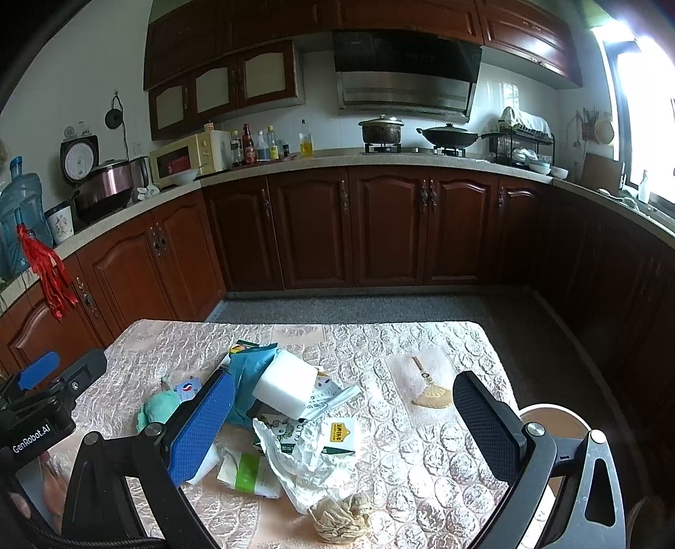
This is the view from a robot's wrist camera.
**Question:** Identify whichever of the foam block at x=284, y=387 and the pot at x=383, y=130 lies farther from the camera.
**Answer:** the pot

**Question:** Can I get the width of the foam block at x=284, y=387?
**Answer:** approximately 2.2 inches

